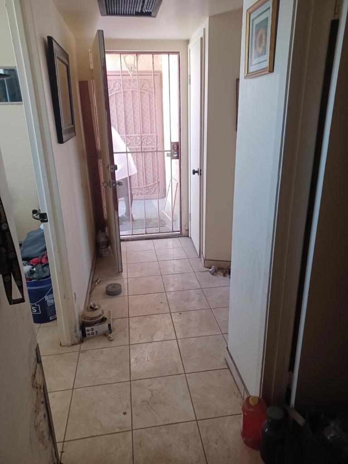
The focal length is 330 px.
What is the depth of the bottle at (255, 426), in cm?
155.2
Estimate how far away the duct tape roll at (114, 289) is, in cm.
291.4
